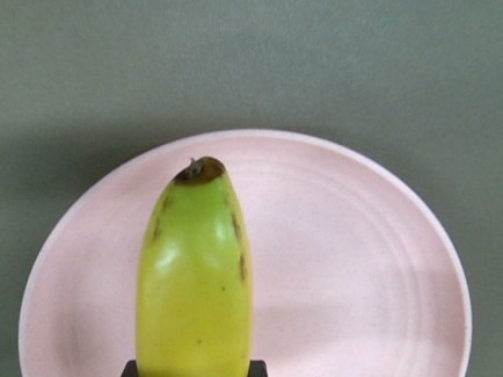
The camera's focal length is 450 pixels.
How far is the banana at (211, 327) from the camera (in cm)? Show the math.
Physical span ≈ 3.5 cm
Edges: (136, 327), (252, 327)
Apparent span = 252 - 136 = 116 px
Depth = focal length × physical span / apparent span = 450 × 3.5 / 116 = 13.6 cm
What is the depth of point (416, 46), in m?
0.19
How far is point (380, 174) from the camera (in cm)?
17.6
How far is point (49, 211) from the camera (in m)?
0.20
